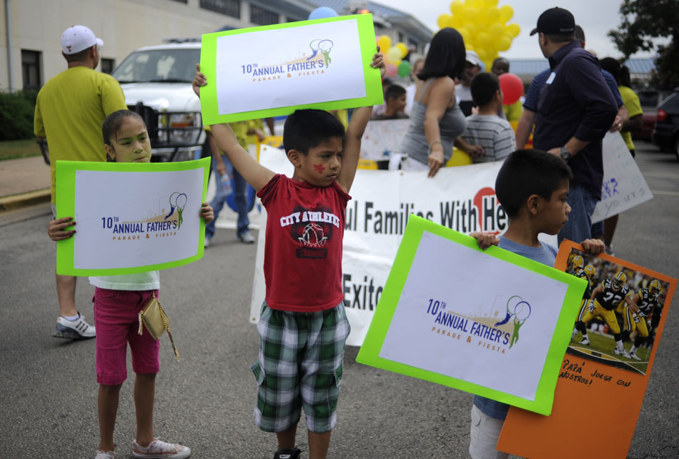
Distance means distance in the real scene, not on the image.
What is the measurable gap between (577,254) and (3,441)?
2.67 m

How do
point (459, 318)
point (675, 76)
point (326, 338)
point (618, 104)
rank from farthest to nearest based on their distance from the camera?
point (675, 76), point (618, 104), point (326, 338), point (459, 318)

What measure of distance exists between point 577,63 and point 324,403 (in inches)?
100

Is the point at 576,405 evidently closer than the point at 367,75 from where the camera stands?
Yes

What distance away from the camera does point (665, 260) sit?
660 cm

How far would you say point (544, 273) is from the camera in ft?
6.82

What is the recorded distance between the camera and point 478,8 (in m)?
10.9

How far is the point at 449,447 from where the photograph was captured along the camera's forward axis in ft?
9.82

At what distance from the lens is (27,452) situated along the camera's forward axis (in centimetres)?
290

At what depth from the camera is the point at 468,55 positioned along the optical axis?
291 inches

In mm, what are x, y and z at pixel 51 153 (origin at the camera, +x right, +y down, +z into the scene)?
(-1931, -511, 4285)

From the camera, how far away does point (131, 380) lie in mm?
3746

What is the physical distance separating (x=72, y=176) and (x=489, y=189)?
8.65 feet

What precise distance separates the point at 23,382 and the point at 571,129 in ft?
11.7

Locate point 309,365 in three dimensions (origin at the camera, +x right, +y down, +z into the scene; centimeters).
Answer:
(-12, 52, 245)

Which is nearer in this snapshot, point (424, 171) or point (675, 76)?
point (424, 171)

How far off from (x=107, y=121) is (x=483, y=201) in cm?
241

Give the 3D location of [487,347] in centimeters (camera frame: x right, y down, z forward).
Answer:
(48, 38, 207)

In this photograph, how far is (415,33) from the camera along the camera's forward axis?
47.6 meters

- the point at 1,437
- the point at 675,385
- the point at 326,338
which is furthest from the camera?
the point at 675,385

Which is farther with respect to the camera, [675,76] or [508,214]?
[675,76]

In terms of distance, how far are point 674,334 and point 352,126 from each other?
3.19m

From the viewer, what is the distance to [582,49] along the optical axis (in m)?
3.84
